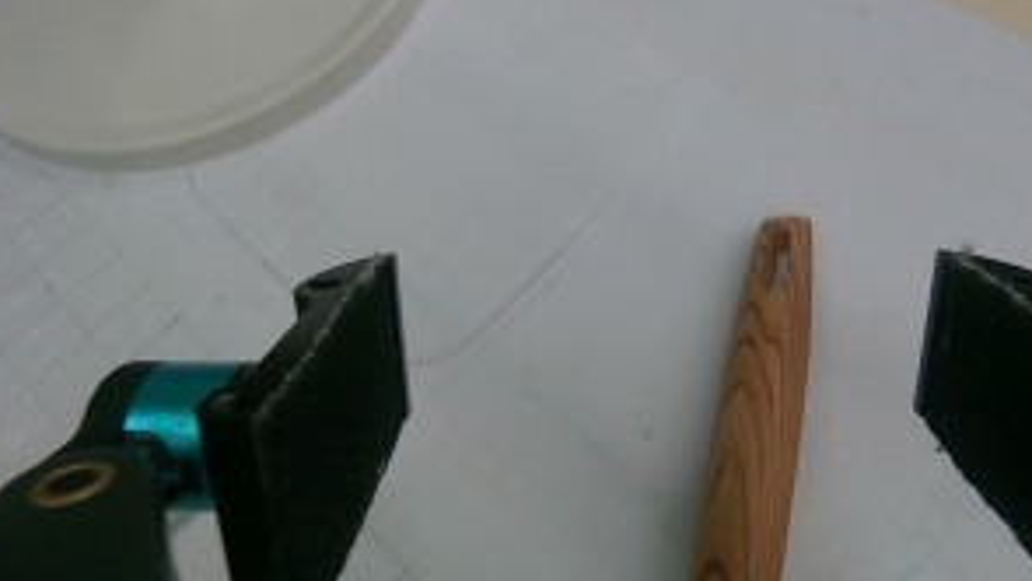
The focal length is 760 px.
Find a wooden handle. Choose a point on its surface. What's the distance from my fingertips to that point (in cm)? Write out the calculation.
Where the fingertips would meet: pixel (645, 316), depth ≈ 11.2 cm
Wooden handle: pixel (760, 407), depth ≈ 19.4 cm
Forward = object depth - fingertip depth = 19.4 - 11.2 = 8.2 cm
Right of the fingertips ≈ 3.6 cm
Down from the fingertips ≈ 2.8 cm
Distance = sqrt(forward^2 + right^2 + down^2) = sqrt(8.2^2 + 3.6^2 + 2.8^2) = 9.4 cm
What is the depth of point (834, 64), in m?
0.266
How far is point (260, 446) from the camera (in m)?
0.066
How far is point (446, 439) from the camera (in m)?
0.221
